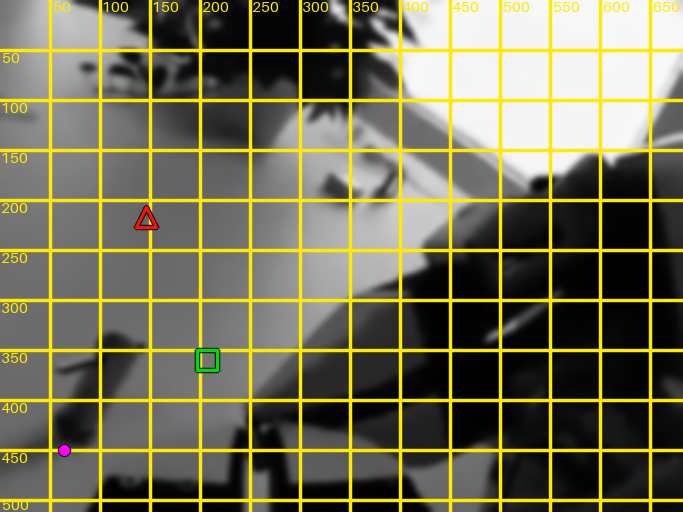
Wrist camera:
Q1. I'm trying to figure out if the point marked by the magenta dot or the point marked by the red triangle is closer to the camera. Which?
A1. point marked by the magenta dot

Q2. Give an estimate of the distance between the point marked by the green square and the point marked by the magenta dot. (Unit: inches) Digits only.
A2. 5.6

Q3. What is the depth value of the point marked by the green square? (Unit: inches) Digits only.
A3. 14.1

